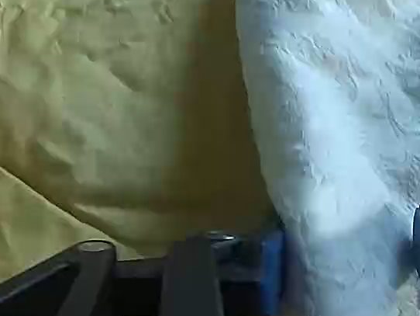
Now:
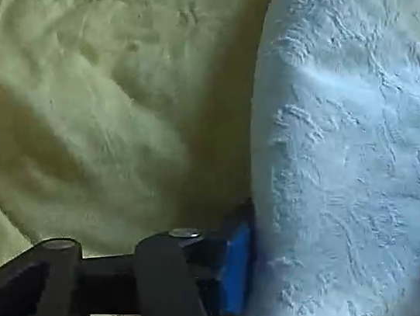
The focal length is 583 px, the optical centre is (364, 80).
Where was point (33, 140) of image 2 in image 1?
[55, 127]
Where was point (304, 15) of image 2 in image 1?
out of view
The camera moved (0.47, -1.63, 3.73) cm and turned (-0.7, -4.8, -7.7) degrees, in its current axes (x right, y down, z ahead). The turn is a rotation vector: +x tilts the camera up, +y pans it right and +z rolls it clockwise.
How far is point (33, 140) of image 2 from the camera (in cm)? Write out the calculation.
Same point in image 1: (55, 127)
Lens distortion: too large to triangulate
Estimated depth ≈ 14.5 cm
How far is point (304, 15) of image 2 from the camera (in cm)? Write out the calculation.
Same point in image 1: out of view, so can't triangulate
Estimated depth ≈ 17.7 cm
